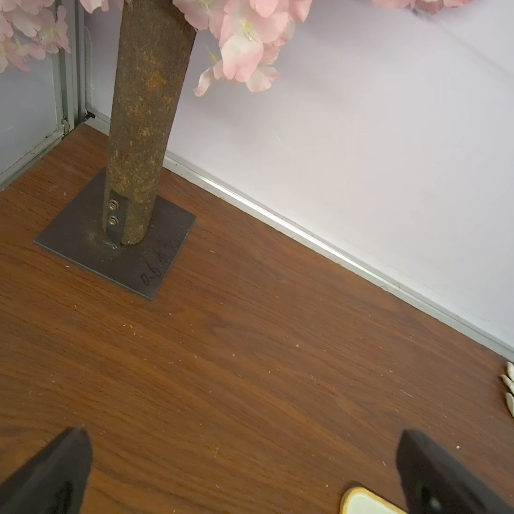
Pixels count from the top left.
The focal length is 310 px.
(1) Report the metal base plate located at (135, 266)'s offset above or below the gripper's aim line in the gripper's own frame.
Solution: 3.7 inches down
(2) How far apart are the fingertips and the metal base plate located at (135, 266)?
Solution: around 12.2 inches
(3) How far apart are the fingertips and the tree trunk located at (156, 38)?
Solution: around 8.9 inches
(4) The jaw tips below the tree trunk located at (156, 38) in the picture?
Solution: yes
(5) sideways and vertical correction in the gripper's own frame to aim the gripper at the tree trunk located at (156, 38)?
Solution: 2.3 inches left, 4.5 inches up
